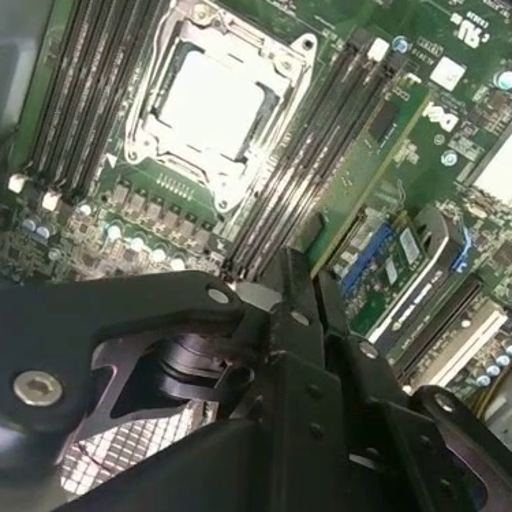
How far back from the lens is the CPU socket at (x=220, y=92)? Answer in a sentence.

The CPU socket at (x=220, y=92) appears at a camera distance of 270 mm.

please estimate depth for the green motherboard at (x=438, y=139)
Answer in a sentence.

The camera sees the green motherboard at (x=438, y=139) at a depth of 279 mm.

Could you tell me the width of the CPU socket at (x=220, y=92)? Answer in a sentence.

A gripper closing on the CPU socket at (x=220, y=92) needs an opening of about 78 mm.

